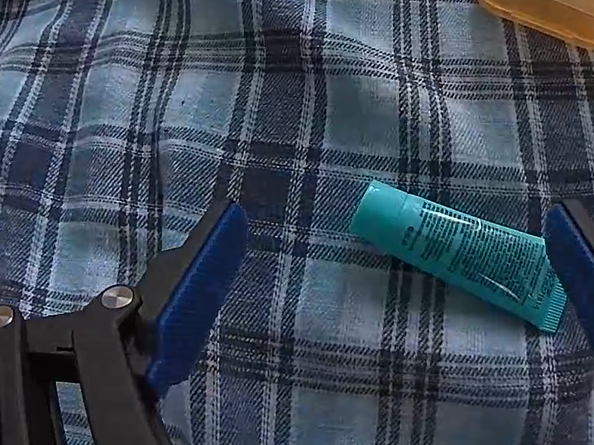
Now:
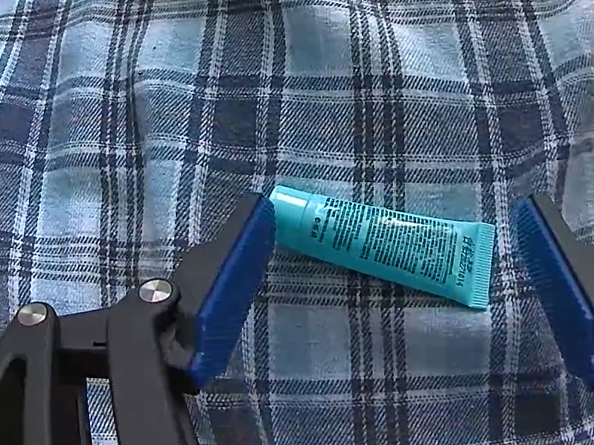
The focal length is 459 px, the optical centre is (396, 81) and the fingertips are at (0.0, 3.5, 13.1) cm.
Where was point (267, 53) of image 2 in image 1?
[305, 121]
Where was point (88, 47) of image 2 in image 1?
[113, 92]
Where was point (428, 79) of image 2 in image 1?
[480, 165]
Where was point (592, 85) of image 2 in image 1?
out of view
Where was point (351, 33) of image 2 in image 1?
[400, 105]
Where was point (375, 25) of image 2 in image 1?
[426, 97]
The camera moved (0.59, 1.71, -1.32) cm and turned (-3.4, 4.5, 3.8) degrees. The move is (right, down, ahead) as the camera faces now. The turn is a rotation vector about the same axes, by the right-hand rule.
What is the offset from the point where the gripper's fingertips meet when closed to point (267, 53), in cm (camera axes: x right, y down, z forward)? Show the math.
Match in image 1: (305, 121)
Lens distortion: small
Without the rotation = (305, 121) rotated by (3.4, -4.5, -3.8) degrees = (269, 101)
Disparity in y = 101 - 53 = 48 px
Pixels from centre = 101 - 81 = 20 px
Depth = (focal length * move down - pixels from centre * move ahead) / disparity = (459 * 1.71 - 20 * (-1.32)) / 48 = (784.89 - (-26.4)) / 48 = 811.29 / 48 = 16.9 cm
Right of the camera ~ -4.9 cm
Down from the camera ~ -1.0 cm
From the fingertips = (right, down, depth) - fingertips = (-4.9, -1.0, 16.9) - (0.0, 3.5, 13.1) = (-4.9, -4.5, 3.8) cm
Between the fingers? no
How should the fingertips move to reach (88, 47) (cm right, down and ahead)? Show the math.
Match in image 1: (113, 92)
Lens distortion: too large to triangulate
Depth by eye ~ 15.4 cm
Right of the camera ~ -12.3 cm
Down from the camera ~ -1.4 cm
From the fingertips = (right, down, depth) - fingertips = (-12.3, -1.4, 15.4) - (0.0, 3.5, 13.1) = (-12.3, -4.9, 2.3) cm
Between the fingers? no
